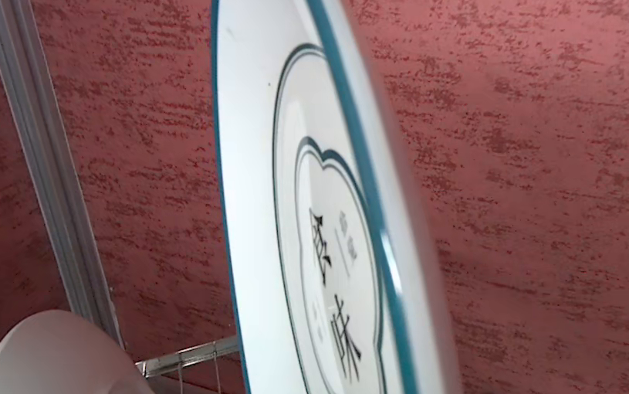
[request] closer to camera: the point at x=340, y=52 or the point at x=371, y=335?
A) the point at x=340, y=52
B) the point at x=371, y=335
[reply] A
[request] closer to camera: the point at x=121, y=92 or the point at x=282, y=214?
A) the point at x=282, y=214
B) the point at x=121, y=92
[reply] A
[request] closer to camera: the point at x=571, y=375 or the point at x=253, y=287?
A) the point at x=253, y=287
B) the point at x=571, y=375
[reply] A
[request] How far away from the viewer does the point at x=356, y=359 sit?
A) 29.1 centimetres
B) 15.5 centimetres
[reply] B
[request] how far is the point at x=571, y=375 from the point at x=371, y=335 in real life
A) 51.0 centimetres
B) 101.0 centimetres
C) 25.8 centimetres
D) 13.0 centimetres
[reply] A
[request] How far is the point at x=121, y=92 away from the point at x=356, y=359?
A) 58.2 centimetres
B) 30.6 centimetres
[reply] A
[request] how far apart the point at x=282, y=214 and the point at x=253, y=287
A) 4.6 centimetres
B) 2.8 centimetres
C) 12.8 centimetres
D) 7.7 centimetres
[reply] A
